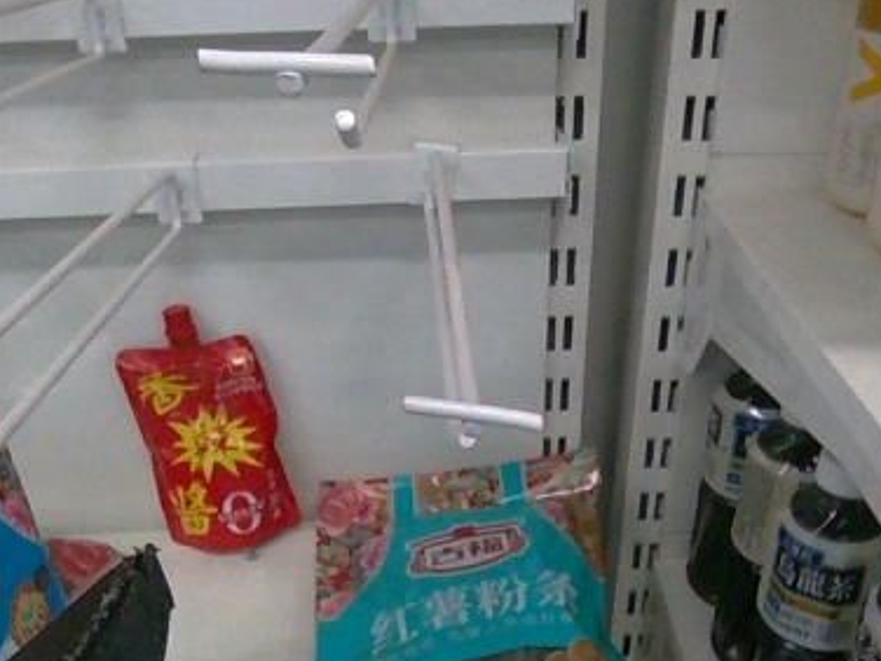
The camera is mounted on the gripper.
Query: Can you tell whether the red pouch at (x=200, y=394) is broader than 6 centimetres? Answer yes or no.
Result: Yes
